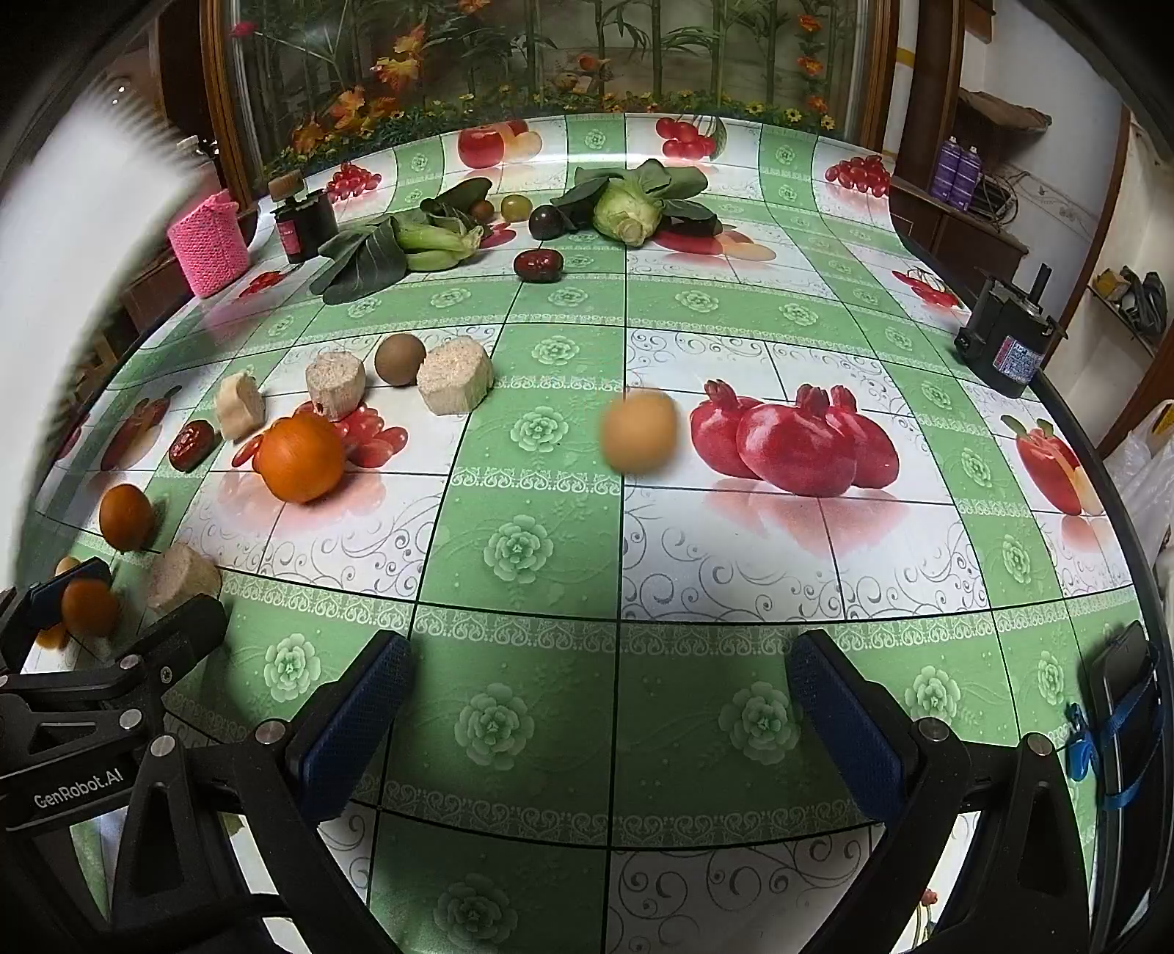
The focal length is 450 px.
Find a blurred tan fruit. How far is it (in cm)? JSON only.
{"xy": [639, 428], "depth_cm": 13.5}
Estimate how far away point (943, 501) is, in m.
0.14
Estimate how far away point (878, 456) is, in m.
0.16
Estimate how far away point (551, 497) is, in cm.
14.4
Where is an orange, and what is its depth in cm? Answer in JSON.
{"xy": [301, 457], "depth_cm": 12.3}
